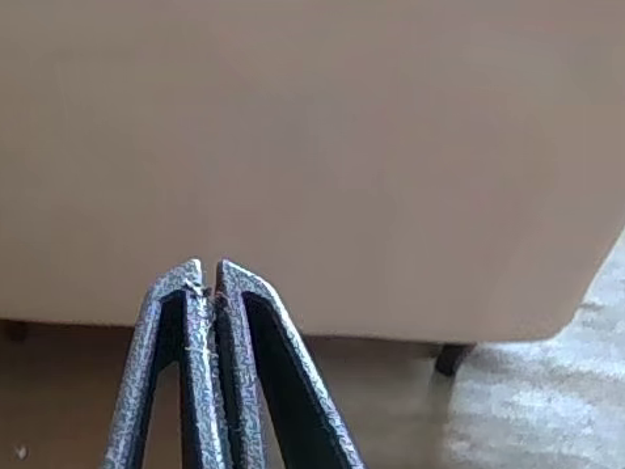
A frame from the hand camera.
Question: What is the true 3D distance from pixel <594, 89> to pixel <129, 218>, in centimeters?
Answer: Around 49.1 cm.

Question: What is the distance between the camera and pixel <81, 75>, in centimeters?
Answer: Around 83.6 cm.

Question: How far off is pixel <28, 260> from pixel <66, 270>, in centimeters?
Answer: Around 4.8 cm.

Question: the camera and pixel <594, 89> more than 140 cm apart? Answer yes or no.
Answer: No.

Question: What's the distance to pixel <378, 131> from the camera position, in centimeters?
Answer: Around 93.2 cm.

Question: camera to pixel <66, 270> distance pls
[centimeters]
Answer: Around 100.5 cm.

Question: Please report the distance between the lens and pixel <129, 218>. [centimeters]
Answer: Around 96.1 cm.

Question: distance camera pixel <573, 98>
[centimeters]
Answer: Around 93.8 cm.

